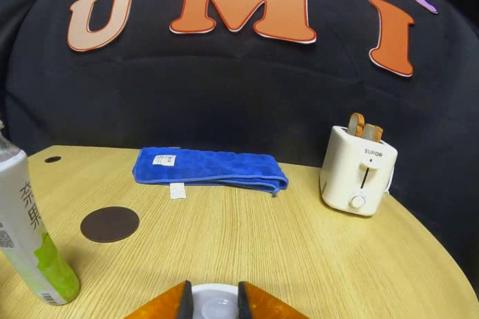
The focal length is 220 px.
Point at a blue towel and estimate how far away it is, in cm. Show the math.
Location: (165, 166)
Edge pixels: (135, 163), (284, 175)
Span in the image = sqrt((284 - 135)**2 + (175 - 163)**2) = 149 px
Real span ~ 36.2 cm
Depth = focal length * real span / span in the image = 220 * 36.2 / 149 = 53.4 cm
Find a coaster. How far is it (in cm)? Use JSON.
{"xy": [110, 223], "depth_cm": 32.2}
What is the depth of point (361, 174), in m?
0.365
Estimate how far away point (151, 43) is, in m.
0.478
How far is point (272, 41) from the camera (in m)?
0.442
